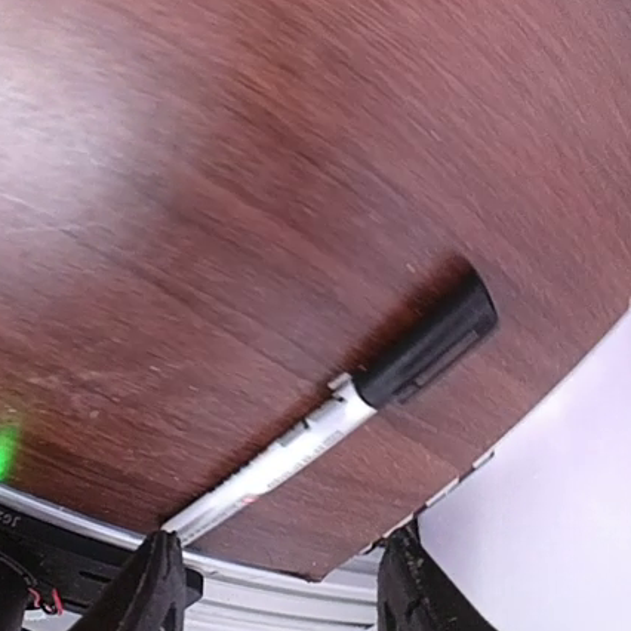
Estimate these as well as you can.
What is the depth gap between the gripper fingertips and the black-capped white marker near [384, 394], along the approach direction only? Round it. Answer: Approximately 0.04 meters.
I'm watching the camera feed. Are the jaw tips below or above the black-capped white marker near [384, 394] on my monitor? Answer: Below.
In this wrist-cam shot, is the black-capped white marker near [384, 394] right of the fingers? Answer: Yes
